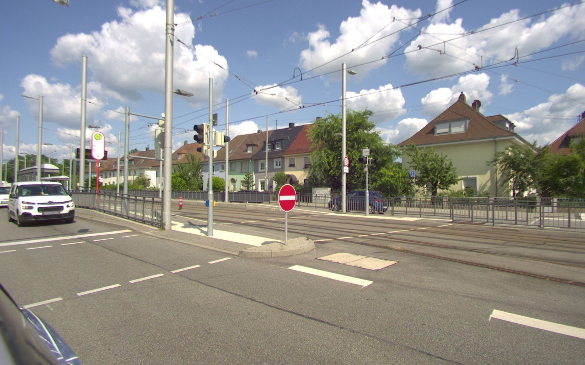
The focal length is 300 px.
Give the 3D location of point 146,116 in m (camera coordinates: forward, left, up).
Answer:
(13.19, 6.14, 2.77)

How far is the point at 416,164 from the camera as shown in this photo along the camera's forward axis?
104 feet

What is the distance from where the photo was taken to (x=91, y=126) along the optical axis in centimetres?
1786

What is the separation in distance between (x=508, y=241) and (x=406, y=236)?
2.59 meters

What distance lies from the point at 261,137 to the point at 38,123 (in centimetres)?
3022

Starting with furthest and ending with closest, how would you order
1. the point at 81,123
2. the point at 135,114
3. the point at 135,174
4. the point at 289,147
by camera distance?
1. the point at 135,174
2. the point at 289,147
3. the point at 81,123
4. the point at 135,114

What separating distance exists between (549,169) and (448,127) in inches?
373

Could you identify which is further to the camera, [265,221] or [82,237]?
[265,221]

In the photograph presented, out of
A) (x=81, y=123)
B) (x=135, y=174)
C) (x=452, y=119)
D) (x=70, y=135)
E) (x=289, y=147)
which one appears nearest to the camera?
(x=81, y=123)

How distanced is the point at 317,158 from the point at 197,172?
25.1 metres

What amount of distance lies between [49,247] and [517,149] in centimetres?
2888

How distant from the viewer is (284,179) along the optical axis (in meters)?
36.6

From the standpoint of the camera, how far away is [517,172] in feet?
79.3

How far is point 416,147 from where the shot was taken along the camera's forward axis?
1065 inches

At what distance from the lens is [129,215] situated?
1169 cm

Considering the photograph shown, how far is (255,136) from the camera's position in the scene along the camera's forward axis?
52.6 m

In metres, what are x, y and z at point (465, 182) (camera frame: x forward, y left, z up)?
(28.67, -16.72, -0.14)

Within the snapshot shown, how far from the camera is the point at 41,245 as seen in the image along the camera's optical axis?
758cm

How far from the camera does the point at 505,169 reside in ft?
78.6

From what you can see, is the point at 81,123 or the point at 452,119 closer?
the point at 81,123

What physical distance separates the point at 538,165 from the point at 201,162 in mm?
51894

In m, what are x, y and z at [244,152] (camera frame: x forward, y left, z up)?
(49.66, 7.09, 4.55)

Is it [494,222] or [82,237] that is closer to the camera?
[82,237]
